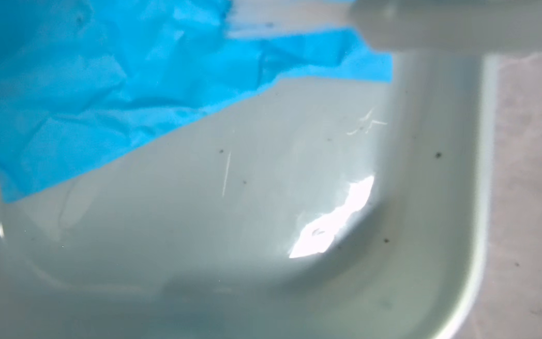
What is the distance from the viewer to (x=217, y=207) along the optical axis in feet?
0.301

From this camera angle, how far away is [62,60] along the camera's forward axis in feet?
0.225

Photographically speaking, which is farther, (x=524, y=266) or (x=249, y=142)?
(x=524, y=266)

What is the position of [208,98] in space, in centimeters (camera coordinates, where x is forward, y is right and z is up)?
(8.0, -1.5, 1.6)

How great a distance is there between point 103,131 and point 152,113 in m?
0.012

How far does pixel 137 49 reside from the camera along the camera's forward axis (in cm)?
7.4

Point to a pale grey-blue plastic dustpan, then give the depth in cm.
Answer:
(246, 232), 9.5 cm

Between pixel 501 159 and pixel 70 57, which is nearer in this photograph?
pixel 70 57

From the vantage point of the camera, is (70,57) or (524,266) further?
(524,266)

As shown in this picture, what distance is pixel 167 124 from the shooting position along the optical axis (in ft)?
0.257

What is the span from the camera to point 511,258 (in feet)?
0.391

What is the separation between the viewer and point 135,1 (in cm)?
7.3

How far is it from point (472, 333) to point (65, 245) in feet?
0.398

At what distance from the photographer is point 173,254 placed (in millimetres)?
91

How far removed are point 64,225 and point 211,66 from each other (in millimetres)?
54

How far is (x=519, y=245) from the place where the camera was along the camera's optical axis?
119 millimetres

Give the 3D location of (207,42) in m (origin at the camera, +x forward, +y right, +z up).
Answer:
(0.079, -0.015, 0.028)

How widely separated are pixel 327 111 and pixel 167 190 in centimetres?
4.6
